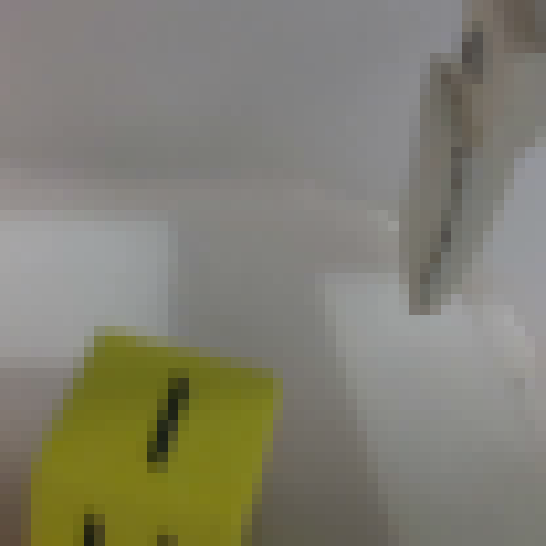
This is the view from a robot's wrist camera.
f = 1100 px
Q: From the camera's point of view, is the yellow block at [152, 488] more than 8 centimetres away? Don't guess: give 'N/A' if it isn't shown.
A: yes
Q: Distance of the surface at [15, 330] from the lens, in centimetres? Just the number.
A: 25
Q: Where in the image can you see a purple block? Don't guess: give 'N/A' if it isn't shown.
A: N/A
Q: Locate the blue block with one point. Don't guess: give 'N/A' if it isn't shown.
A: N/A
